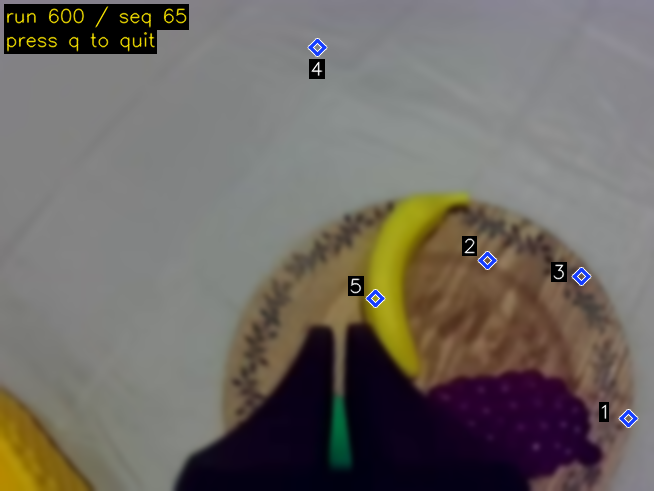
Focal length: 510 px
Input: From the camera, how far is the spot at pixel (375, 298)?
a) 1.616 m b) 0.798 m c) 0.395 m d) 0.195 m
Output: c
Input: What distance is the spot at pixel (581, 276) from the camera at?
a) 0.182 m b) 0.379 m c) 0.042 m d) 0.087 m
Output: b
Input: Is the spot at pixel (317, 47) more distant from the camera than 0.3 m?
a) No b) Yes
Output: b
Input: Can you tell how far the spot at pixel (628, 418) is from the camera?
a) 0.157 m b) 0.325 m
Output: b
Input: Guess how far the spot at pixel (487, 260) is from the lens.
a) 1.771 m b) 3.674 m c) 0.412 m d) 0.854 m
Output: c
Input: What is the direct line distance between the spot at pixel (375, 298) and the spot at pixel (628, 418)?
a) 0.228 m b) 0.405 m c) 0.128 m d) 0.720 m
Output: a
